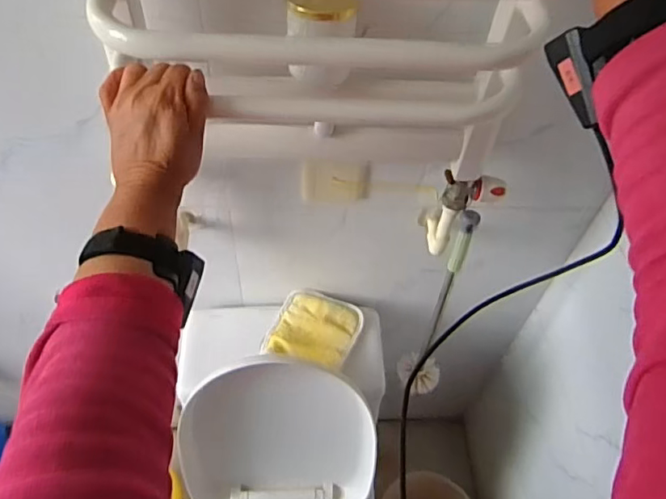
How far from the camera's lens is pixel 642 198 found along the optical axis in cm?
31.2

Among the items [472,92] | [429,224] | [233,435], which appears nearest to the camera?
[472,92]

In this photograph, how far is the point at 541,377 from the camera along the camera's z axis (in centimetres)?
106.7

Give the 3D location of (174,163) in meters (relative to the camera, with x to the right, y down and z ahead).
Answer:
(-0.134, -0.073, 0.457)

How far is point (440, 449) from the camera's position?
5.069ft

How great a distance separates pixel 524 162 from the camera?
0.868 meters

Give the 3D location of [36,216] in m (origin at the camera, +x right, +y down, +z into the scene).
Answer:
(-0.448, -0.049, 0.815)

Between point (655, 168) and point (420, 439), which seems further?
point (420, 439)

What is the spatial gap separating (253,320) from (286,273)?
0.361 ft

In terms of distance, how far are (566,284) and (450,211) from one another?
36.0 centimetres

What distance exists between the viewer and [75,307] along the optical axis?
0.374m

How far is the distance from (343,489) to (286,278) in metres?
0.438

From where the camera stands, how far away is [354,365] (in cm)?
98.1

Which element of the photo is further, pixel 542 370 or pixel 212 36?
pixel 542 370

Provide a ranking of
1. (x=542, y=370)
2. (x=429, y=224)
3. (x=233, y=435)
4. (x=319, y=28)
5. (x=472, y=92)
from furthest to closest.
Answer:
(x=542, y=370) → (x=233, y=435) → (x=429, y=224) → (x=472, y=92) → (x=319, y=28)

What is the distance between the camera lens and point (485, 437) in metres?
1.442

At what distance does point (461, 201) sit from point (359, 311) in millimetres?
357

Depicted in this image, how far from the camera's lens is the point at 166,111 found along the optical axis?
448 millimetres

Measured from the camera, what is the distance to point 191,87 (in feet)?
1.505

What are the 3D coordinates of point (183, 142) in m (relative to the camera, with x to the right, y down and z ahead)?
(-0.127, -0.091, 0.459)

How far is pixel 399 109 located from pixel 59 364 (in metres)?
0.445

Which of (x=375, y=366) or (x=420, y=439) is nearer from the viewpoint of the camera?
(x=375, y=366)

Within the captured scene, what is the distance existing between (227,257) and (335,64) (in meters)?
0.509
